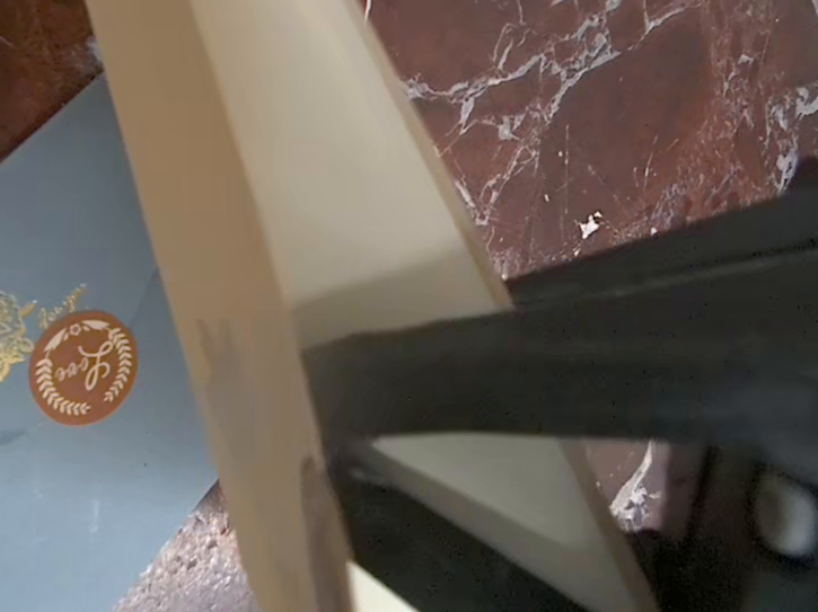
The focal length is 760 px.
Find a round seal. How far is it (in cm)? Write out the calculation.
Position in the image: (82, 370)
Endpoints: (83, 311), (83, 424)
Apparent size = 424 − 311 = 113 px
True size ≈ 2.9 cm
Distance from the camera = focal length × true size ÷ apparent size = 760 × 2.9 ÷ 113 = 19.5 cm
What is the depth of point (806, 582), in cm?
7.1
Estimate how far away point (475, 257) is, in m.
0.09
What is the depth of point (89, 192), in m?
0.20
